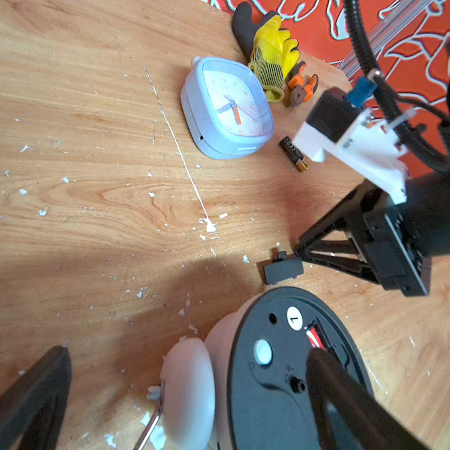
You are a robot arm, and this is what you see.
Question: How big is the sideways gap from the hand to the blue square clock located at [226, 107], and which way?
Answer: 31 millimeters right, roughly.

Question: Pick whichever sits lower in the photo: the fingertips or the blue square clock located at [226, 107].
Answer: The fingertips are lower in the photo.

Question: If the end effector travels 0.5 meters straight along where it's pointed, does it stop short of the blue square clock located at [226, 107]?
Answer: Nope.

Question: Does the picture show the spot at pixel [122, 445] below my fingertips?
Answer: Yep.

